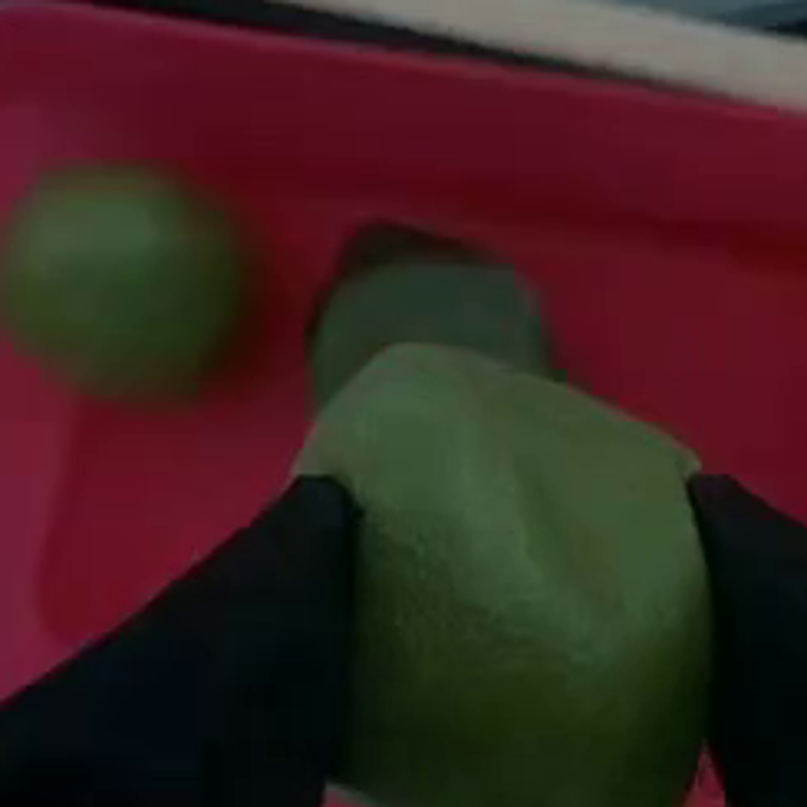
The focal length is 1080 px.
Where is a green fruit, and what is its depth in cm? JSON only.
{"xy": [120, 275], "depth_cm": 17.6}
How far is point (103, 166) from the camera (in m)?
0.184
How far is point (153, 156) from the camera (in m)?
0.201
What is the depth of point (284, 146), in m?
0.203
